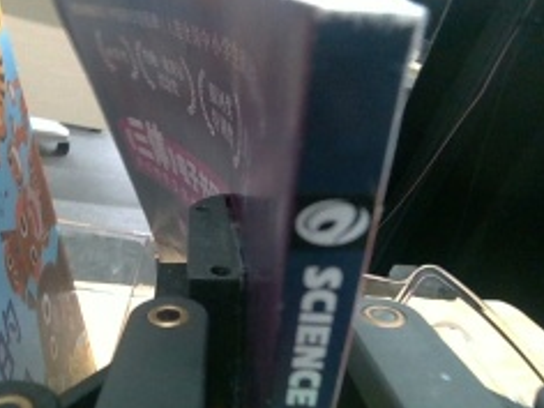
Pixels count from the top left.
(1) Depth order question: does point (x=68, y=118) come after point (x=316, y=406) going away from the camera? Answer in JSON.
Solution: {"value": true}
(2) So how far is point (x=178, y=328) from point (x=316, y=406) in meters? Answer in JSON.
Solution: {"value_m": 0.02}
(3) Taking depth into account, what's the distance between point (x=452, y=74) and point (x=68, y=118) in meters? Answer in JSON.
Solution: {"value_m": 1.05}
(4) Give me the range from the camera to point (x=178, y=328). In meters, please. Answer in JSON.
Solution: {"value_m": 0.07}
